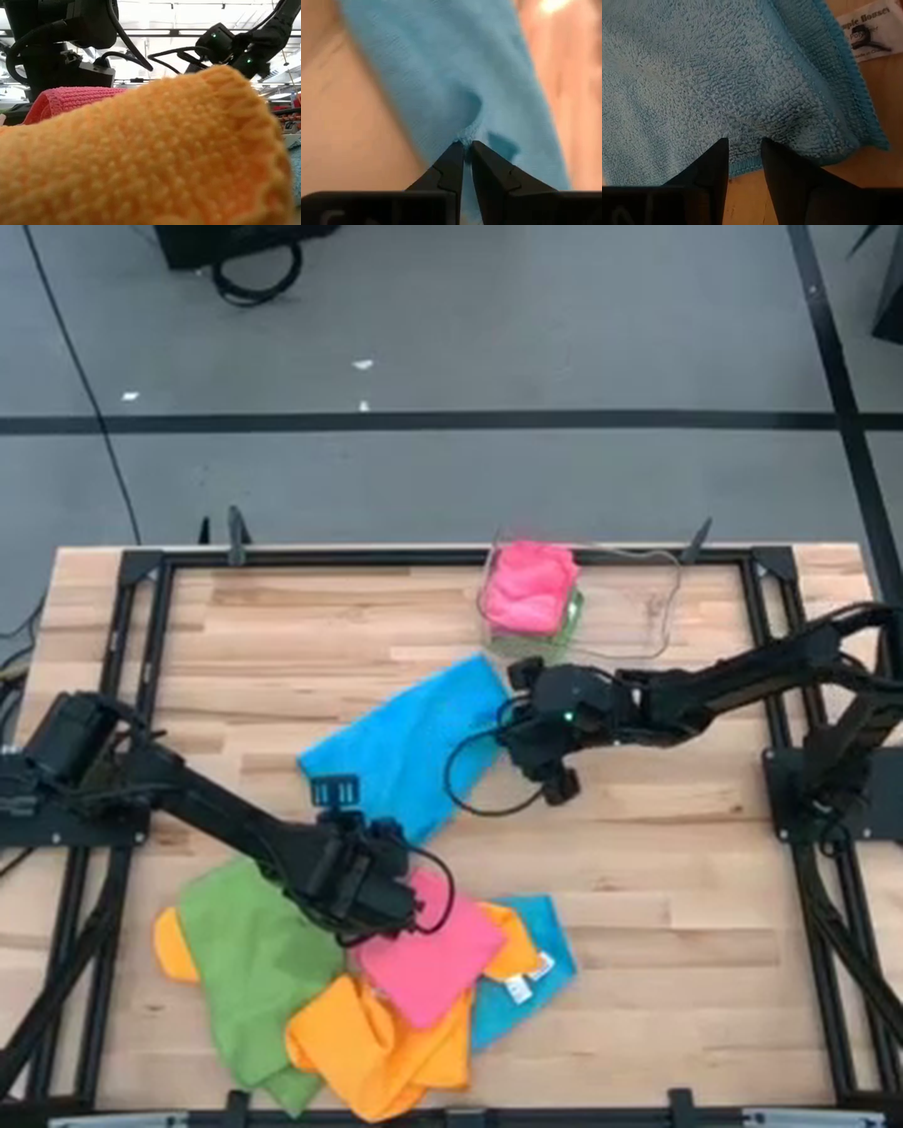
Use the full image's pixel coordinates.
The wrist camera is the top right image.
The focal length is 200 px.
Q1. How much lateral travel brings the tool tip in line with the white label at (876, 34)? Answer in millimeters.
A1. 50 mm right

Q2. How much should the hand move up or down, in its own frame, to line up with the white label at (876, 34)? Answer in millimeters.
A2. 58 mm up

Q3. distance from camera to the white label at (876, 34)? Answer in millimeters.
A3. 82 mm

